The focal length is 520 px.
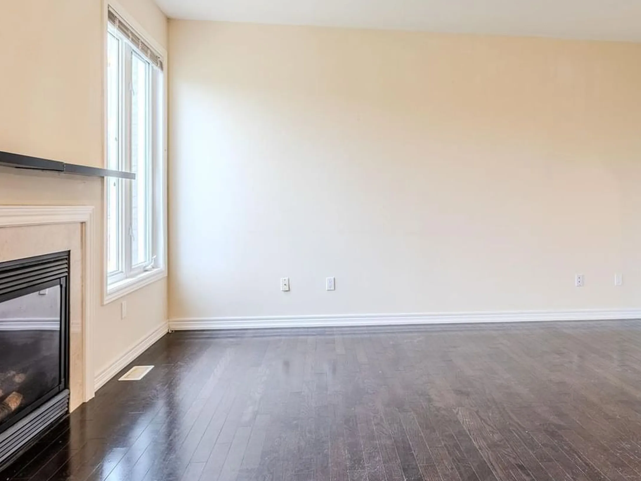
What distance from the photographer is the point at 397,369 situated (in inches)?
144

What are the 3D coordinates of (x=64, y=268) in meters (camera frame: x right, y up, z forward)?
(-1.33, -0.13, 3.07)

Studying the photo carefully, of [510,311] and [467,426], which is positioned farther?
[510,311]

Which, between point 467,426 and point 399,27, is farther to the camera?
point 399,27

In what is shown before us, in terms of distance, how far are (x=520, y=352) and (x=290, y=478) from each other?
236 centimetres

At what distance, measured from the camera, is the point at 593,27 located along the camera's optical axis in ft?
14.4

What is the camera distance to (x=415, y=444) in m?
2.53

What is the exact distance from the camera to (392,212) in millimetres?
4906

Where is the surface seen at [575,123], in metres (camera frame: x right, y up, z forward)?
(2.55, 1.17, 4.82)

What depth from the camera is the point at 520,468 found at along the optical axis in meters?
2.23

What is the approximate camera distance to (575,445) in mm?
2397

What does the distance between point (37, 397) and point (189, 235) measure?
2244mm

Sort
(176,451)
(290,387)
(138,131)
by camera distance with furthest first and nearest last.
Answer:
(138,131) → (290,387) → (176,451)

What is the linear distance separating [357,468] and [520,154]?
11.8ft

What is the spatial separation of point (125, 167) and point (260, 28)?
1771 millimetres

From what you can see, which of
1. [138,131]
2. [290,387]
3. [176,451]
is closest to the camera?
[176,451]

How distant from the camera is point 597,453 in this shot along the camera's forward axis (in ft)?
7.58

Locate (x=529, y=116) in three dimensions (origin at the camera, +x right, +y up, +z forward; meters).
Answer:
(2.06, 1.23, 4.82)

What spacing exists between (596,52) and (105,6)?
4.32 m

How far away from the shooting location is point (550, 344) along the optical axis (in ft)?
13.6

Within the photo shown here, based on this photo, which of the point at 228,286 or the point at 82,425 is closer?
the point at 82,425

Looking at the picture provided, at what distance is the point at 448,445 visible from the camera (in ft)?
8.18

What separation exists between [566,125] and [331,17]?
98.6 inches
